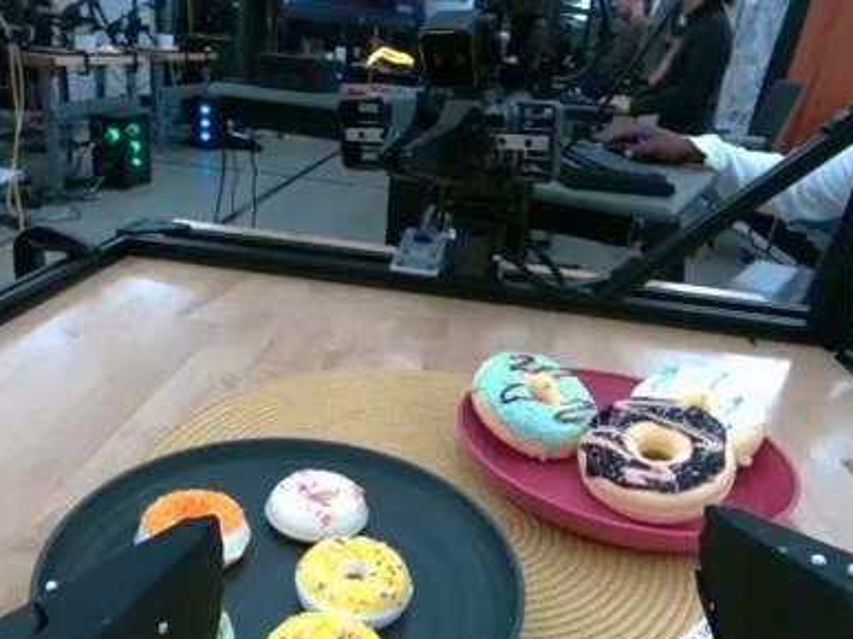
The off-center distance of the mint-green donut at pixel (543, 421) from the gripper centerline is 8.0 centimetres right.
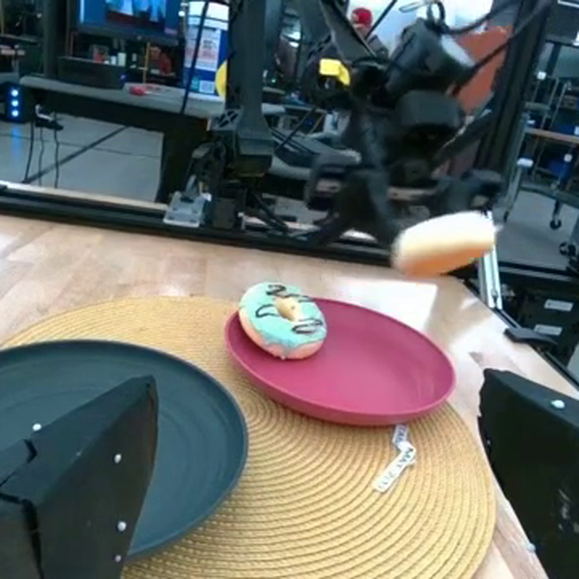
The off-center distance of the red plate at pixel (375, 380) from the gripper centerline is 8.3 centimetres right.
